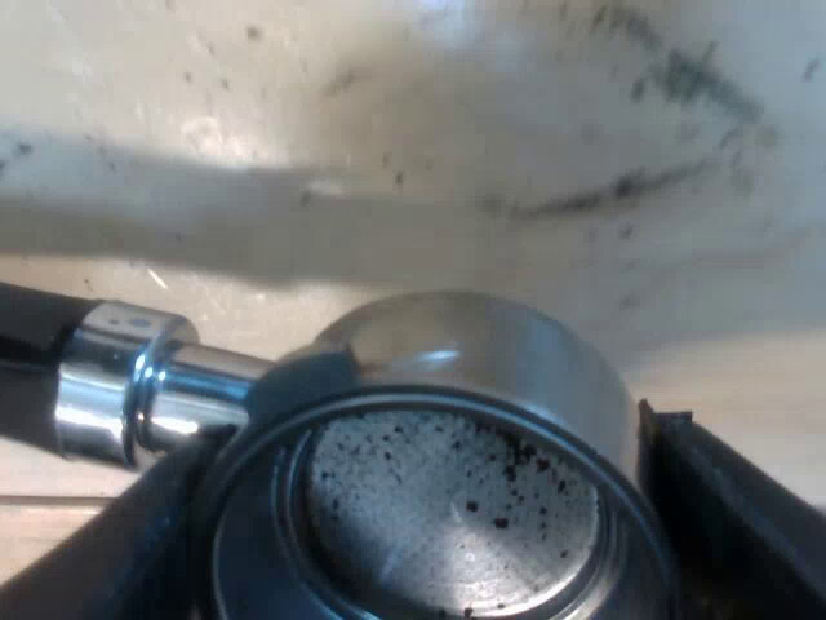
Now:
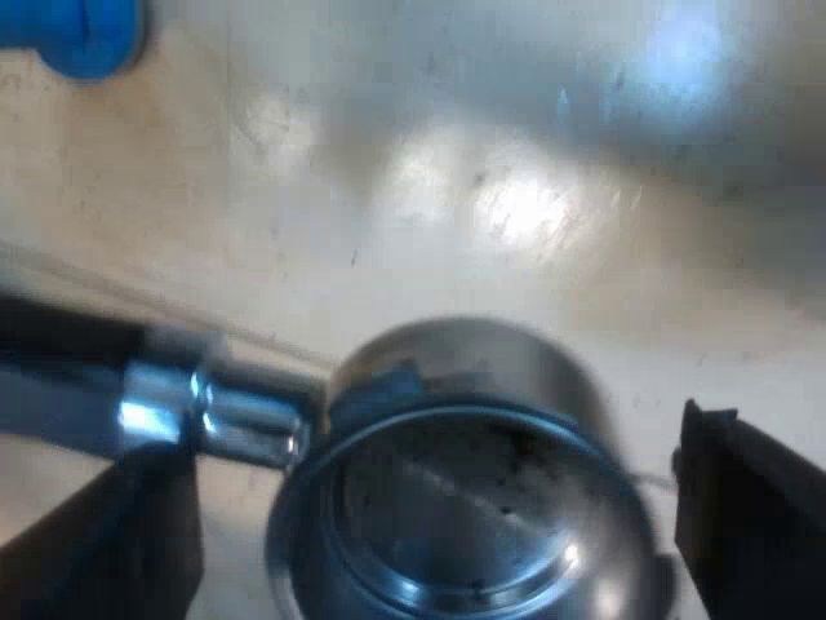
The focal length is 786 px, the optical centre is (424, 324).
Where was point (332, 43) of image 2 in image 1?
out of view
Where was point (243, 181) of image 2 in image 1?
out of view
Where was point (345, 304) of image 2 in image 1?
out of view
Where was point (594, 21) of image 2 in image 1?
out of view
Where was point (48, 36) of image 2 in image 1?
out of view
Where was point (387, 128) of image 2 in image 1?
out of view
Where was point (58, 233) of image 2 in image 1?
out of view
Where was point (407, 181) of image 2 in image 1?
out of view
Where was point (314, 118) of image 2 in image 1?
out of view
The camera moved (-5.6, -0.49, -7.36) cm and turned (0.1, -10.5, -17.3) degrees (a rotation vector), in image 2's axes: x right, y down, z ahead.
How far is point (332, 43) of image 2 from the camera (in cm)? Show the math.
In image 1: out of view, so can't triangulate
Depth by eye ≈ 25.0 cm
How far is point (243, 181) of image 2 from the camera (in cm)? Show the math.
In image 1: out of view, so can't triangulate
Depth by eye ≈ 28.0 cm
